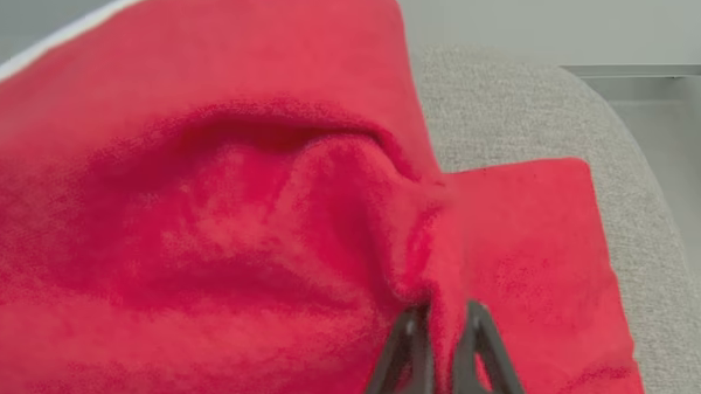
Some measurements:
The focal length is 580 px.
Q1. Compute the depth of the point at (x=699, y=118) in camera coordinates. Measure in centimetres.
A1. 78.8 cm

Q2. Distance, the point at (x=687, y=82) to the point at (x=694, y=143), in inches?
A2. 3.3 in

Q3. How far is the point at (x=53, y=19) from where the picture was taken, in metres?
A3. 0.610 m

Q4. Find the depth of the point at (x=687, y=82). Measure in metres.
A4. 0.761 m

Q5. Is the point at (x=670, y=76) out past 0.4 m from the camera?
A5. Yes

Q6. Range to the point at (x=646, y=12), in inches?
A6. 25.5 in

